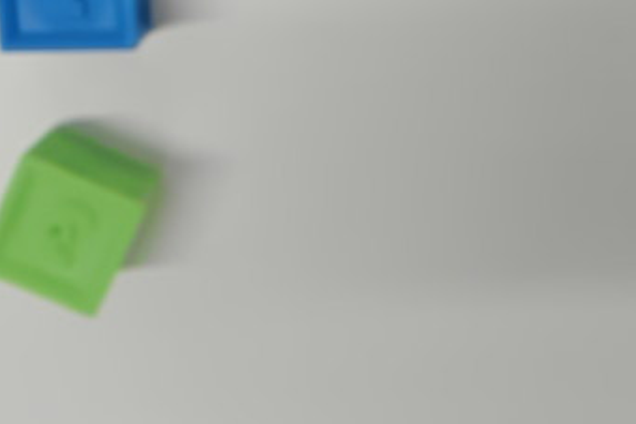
the green cube seen at (79,197) grasp width (centimetres): 5.4
the green cube seen at (79,197) camera distance (centimetres): 39.2
